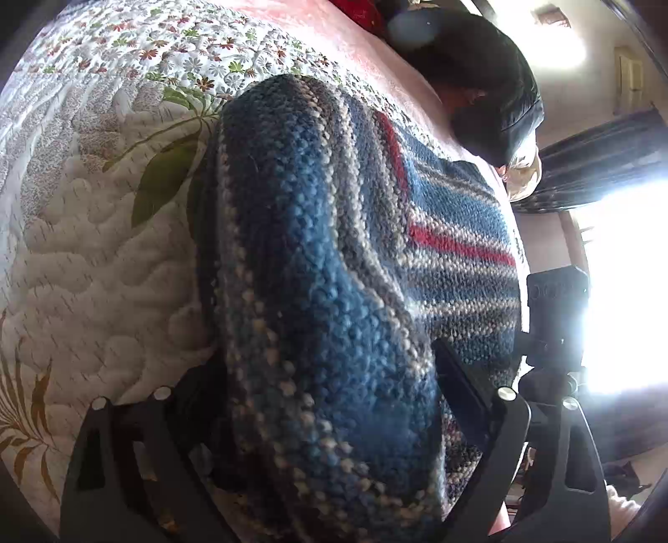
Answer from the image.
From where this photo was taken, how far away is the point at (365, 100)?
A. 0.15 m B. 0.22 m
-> B
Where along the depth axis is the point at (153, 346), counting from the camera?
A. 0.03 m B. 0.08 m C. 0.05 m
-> B
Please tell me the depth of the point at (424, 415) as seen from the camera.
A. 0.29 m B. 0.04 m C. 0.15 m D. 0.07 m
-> D
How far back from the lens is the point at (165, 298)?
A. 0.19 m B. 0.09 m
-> B
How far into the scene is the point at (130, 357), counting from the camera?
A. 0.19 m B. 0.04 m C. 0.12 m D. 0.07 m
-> D
